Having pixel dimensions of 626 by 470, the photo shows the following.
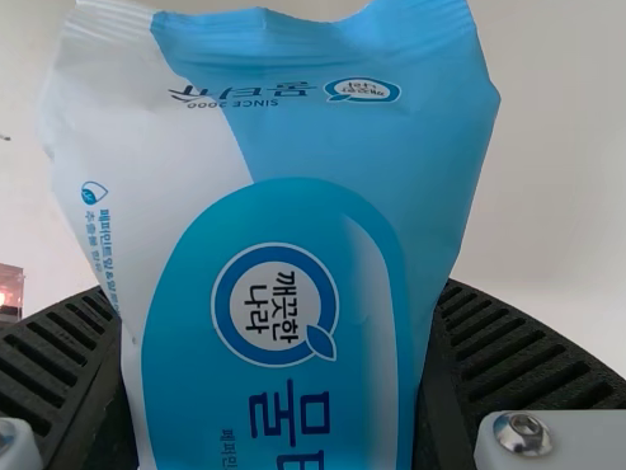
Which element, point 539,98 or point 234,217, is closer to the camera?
point 234,217

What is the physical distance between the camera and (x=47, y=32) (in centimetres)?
19.9

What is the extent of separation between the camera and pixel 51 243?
21.7 cm

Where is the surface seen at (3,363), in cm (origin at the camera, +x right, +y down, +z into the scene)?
(-5.0, 2.1, 8.0)

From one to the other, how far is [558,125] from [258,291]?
0.17 m

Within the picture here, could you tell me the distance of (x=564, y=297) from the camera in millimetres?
217

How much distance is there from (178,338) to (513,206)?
170 mm

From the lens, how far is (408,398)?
81mm

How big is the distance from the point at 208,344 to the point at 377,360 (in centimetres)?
2.7

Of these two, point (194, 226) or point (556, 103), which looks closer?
point (194, 226)

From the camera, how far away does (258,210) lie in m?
0.08

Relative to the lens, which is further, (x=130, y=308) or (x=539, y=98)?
(x=539, y=98)

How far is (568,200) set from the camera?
0.21m

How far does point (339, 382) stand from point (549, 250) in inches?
6.54

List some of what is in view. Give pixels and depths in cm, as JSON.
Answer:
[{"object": "pack", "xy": [279, 367], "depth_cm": 7.9}]

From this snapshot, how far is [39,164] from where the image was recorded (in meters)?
0.21

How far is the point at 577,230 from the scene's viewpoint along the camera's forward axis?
211 millimetres

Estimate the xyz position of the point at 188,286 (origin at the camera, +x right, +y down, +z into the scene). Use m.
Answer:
(-0.019, 0.008, 0.078)
